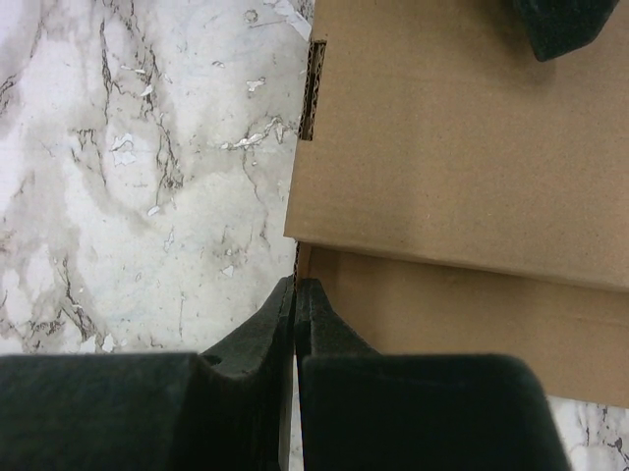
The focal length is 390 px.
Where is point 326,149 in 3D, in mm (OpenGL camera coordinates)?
(3, 26, -115)

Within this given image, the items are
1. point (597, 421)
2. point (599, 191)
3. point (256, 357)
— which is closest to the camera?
point (256, 357)

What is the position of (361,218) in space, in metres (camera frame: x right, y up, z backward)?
(0.013, 0.006, -0.114)

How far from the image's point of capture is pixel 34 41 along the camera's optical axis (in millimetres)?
181

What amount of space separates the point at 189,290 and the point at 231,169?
0.06 m

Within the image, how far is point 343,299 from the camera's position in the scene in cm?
16.2

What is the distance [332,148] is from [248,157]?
6.7 centimetres

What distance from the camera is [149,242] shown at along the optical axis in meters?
0.18

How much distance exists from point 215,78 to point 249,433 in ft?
0.52

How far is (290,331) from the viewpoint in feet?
0.33

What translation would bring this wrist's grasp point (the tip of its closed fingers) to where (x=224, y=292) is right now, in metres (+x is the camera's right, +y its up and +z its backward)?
(-0.035, -0.007, -0.026)

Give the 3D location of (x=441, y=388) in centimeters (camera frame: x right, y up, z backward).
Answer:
(1.1, -1.3, -3.2)

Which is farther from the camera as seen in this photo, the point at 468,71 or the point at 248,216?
the point at 248,216

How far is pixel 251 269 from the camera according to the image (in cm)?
17.3

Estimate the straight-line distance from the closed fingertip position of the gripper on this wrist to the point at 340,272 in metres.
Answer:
0.02

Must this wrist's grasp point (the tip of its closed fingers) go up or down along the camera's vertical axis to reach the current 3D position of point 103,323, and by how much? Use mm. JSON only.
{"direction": "down", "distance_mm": 23}

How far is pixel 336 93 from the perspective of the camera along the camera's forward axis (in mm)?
115

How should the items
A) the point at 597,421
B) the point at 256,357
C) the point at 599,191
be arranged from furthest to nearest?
the point at 597,421
the point at 599,191
the point at 256,357

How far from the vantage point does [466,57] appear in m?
0.11

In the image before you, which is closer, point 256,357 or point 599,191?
point 256,357

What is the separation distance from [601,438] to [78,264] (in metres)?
0.24

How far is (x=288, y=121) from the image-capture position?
169mm

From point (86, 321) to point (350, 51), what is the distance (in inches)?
6.59

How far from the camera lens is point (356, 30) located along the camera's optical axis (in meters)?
0.11

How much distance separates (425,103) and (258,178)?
83mm

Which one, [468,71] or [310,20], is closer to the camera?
[468,71]

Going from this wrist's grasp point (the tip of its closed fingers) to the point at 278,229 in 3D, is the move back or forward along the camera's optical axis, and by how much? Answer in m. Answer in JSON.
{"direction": "forward", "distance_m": 0.022}
